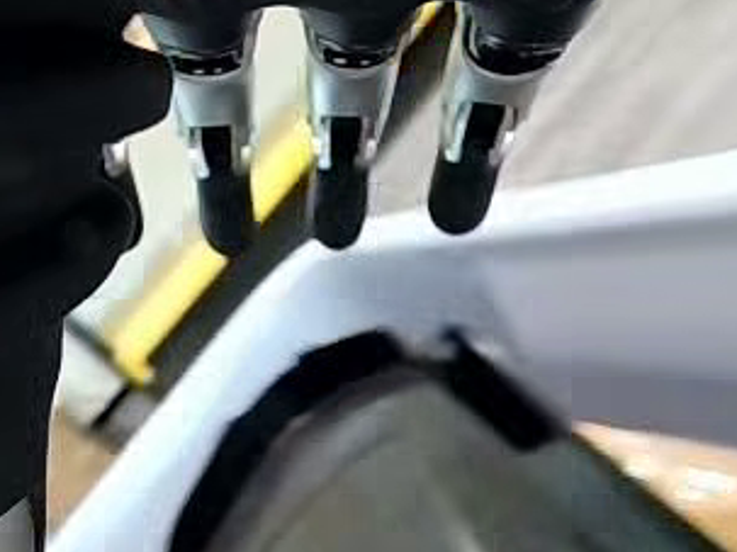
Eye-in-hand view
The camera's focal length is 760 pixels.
What's the additional depth of the spot at pixel 224,144 compared with the spot at pixel 565,1?
1. 6cm 2. 4cm 3. 10cm
1
Could you tell me how far apart the spot at pixel 15,375 and the spot at pixel 203,144 really are?
1. 6cm 2. 11cm
2
How far off is the spot at pixel 239,161 from whoever took this picture?
1. 8cm 2. 17cm 3. 4cm
2
what is distance of the spot at pixel 473,108 to the camera
1. 10cm 2. 38cm 3. 24cm 4. 15cm
4
I'd like the distance from the camera to the spot at pixel 203,144.
1. 16cm 2. 10cm 3. 6cm
1
